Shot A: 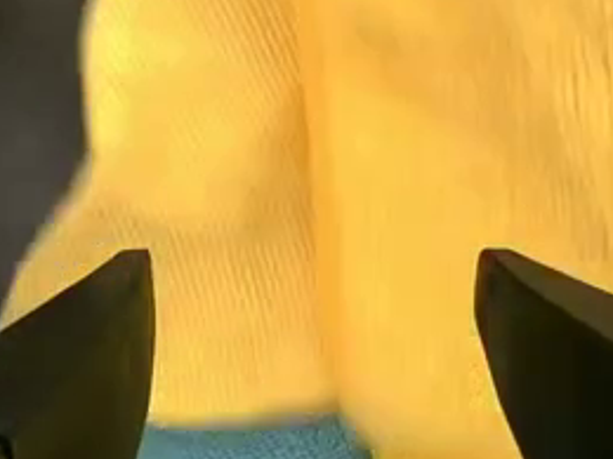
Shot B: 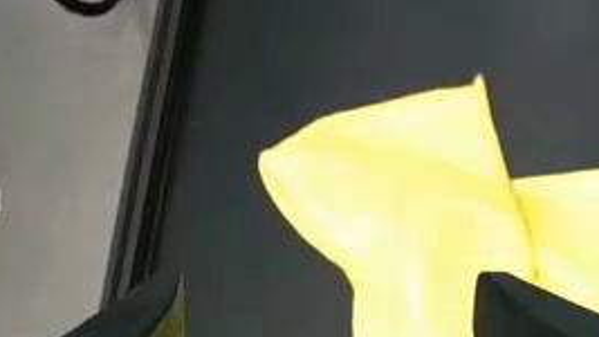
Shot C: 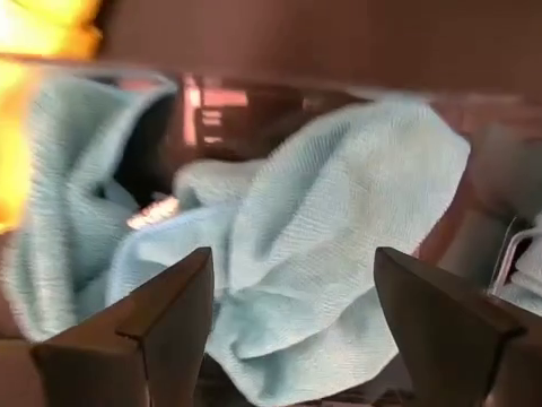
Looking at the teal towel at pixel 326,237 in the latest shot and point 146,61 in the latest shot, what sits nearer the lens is the teal towel at pixel 326,237 in the latest shot.
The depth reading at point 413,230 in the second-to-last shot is 37.2cm.
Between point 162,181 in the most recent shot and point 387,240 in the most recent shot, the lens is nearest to point 387,240 in the most recent shot.
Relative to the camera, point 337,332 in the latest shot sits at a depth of 18.9cm.
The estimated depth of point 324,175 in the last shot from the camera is 15.6cm.
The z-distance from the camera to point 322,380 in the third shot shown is 19.3cm.
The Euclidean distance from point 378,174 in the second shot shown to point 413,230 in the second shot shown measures 4.0cm.
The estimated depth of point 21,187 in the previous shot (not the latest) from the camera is 161.1cm.
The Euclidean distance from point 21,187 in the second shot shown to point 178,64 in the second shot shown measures 123.8cm.
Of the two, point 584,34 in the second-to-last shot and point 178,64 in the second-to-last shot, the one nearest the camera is point 584,34 in the second-to-last shot.
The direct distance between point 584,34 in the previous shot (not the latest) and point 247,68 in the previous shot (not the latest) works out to 20.7cm.
